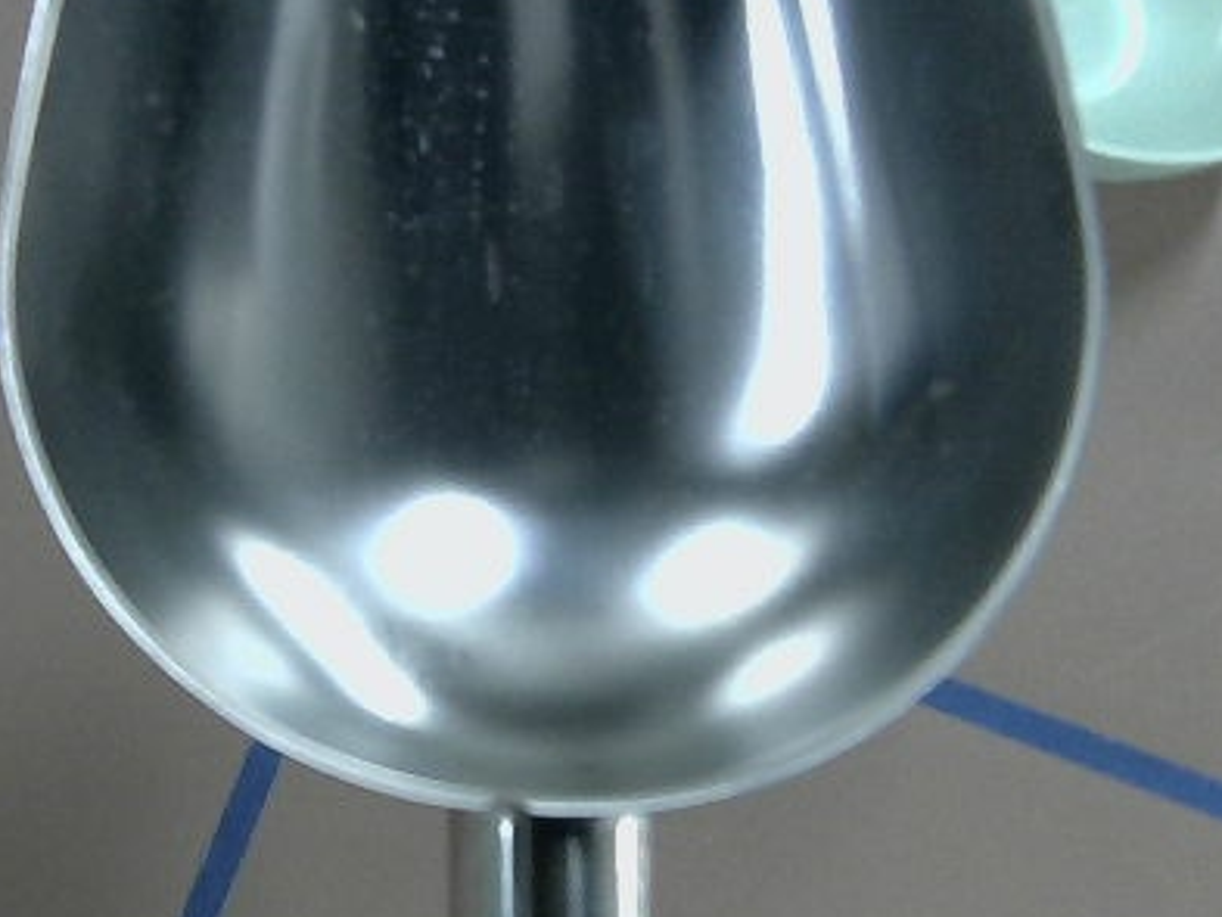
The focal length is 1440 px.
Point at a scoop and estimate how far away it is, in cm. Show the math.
Location: (548, 268)
Edges: (48, 509), (1046, 509)
Size in the image = 1046 - 48 = 998 px
Real size ≈ 9.8 cm
Depth = focal length × real size / size in the image = 1440 × 9.8 / 998 = 14.1 cm
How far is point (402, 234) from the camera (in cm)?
14.6
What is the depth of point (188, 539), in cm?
14.1
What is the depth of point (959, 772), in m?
0.39
